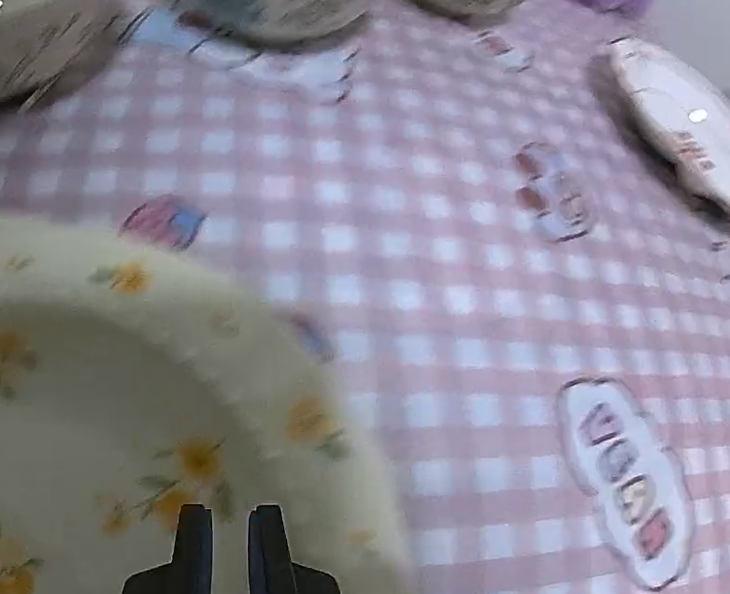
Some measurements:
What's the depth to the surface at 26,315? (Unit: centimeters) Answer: 12.4 centimeters
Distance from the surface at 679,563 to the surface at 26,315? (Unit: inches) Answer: 10.3 inches
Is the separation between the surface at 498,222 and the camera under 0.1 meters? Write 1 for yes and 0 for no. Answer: 0
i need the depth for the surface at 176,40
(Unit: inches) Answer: 10.8 inches
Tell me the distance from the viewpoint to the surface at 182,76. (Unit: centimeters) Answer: 25.9 centimeters
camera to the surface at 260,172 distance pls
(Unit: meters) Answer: 0.237 meters
